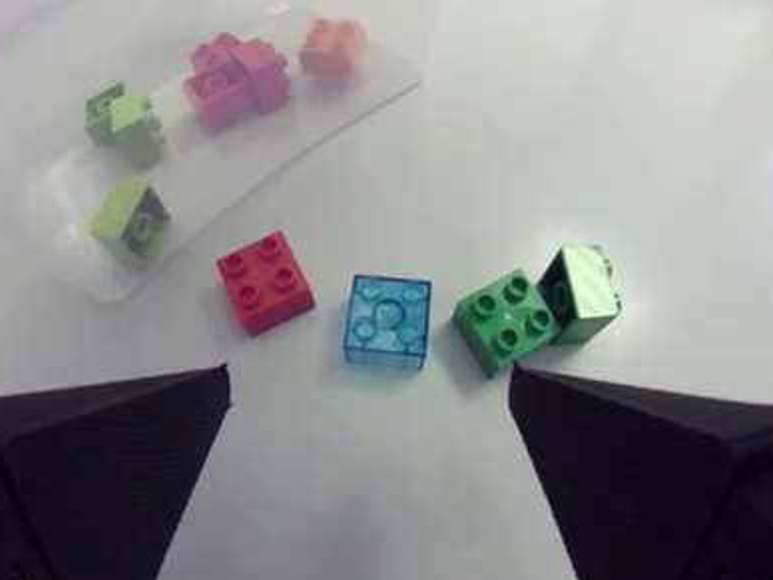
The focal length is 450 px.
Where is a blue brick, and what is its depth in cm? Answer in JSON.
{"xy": [389, 307], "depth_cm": 17.4}
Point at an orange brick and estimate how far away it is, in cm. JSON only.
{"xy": [331, 52], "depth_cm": 19.0}
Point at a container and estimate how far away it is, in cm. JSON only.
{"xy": [2, 116], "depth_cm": 10.2}
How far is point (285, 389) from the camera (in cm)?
17.8
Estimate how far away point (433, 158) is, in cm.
23.2
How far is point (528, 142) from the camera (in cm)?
23.6
